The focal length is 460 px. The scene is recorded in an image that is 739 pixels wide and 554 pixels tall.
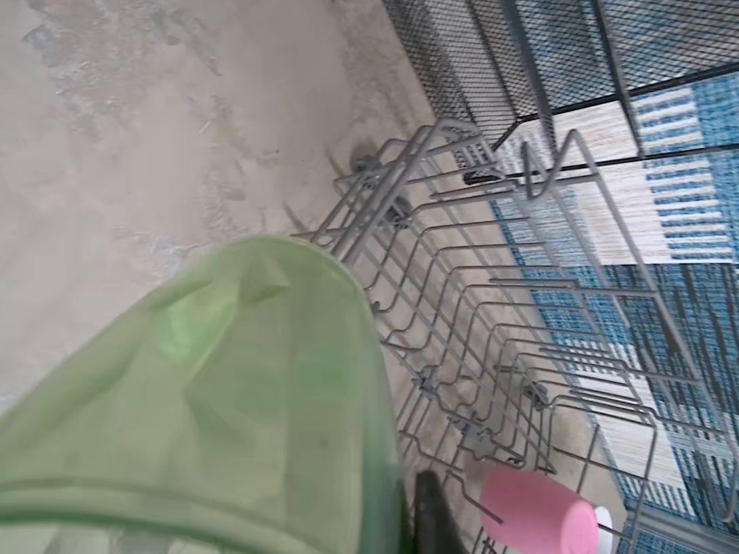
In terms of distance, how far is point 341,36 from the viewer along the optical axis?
0.45 m

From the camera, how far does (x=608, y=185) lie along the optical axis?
51.0 cm

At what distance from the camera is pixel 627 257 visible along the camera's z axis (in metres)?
0.55

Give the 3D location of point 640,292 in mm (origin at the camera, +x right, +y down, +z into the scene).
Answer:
(330, 16, 531)

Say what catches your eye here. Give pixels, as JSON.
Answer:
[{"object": "yellow-green cup", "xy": [172, 442]}]

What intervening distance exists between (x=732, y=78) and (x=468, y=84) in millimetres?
250

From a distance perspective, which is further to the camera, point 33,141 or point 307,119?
point 307,119

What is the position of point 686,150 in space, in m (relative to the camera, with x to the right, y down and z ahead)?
(0.321, -0.121, 0.427)

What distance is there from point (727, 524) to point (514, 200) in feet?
2.16

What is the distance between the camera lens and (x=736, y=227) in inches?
17.53

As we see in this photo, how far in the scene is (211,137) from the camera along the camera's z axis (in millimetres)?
374

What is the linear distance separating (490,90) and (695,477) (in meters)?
0.69

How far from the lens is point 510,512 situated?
47.7 cm

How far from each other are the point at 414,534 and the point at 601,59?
45.8 cm

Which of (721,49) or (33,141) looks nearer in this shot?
(33,141)

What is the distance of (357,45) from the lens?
1.512 feet

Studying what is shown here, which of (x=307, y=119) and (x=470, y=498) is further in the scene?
(x=470, y=498)

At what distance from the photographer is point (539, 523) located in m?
0.45
